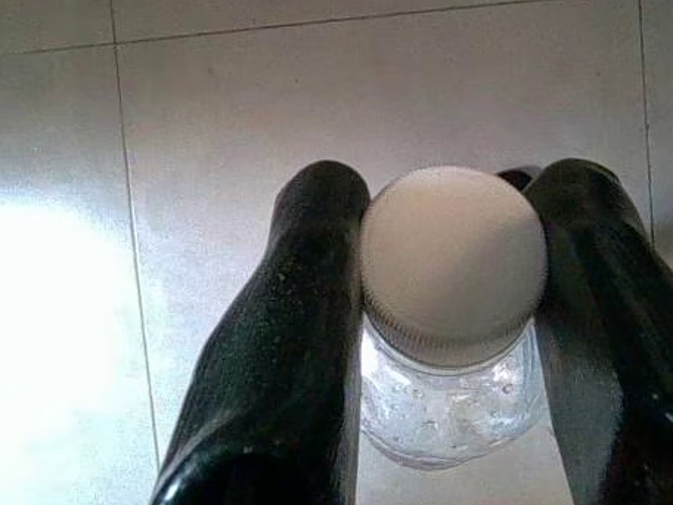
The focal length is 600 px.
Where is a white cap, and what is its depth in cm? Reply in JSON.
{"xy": [453, 256], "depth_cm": 8.2}
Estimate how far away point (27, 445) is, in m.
0.739
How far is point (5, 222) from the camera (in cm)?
71.6
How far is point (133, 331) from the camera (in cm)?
71.1
